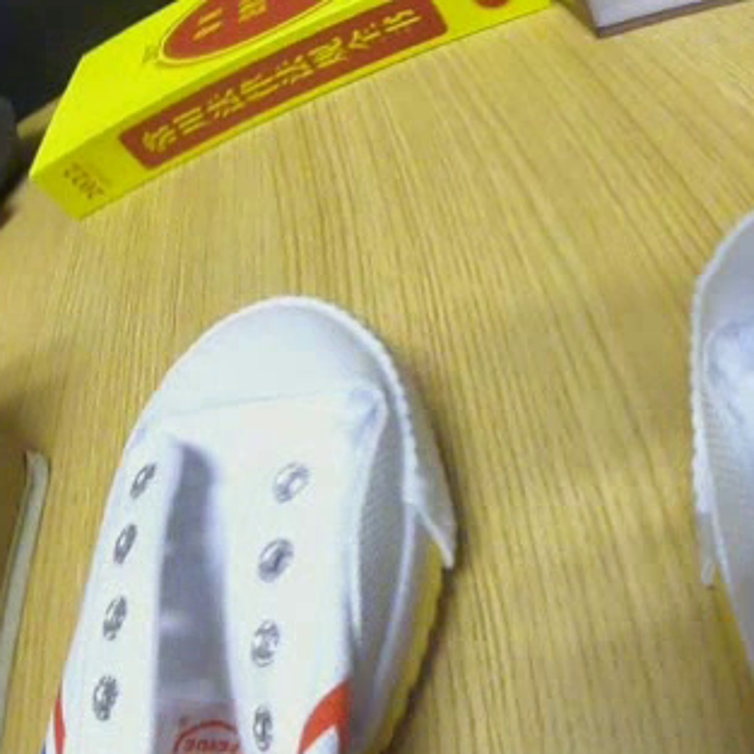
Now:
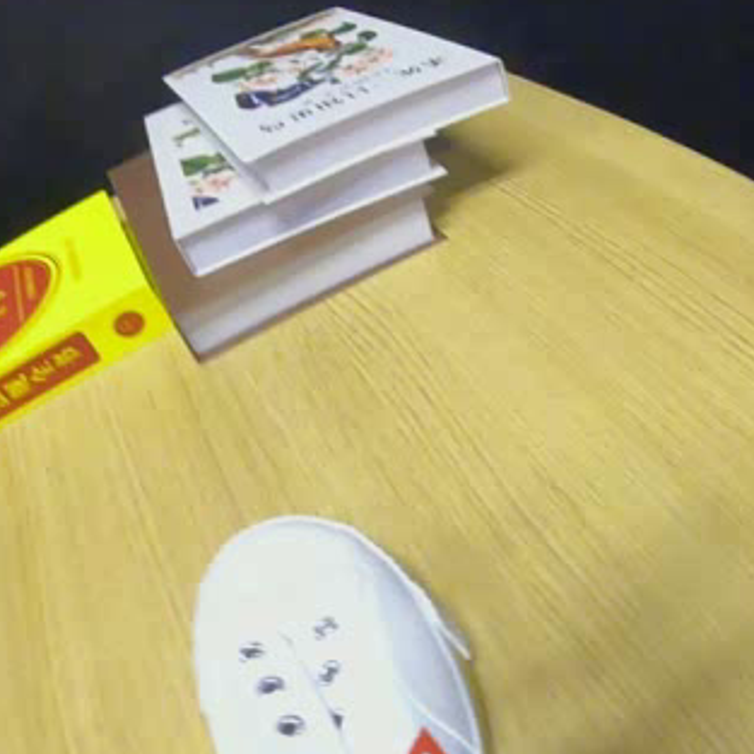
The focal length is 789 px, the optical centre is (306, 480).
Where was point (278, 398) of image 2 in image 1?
[733, 79]
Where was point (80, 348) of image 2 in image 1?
[421, 12]
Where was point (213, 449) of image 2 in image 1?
[641, 126]
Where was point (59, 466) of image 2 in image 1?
[390, 148]
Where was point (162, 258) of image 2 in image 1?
out of view
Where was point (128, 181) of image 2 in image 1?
out of view
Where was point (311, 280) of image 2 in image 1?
out of view
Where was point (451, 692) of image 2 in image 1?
out of view
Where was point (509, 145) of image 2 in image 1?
out of view
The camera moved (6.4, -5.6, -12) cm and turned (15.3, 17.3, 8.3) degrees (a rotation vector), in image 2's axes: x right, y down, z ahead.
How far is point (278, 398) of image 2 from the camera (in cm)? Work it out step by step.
In image 1: (733, 79)
Lens distortion: too large to triangulate
Depth: about 39.3 cm
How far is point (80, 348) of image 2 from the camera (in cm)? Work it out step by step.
In image 1: (421, 12)
Lens distortion: too large to triangulate
Depth: about 44.8 cm
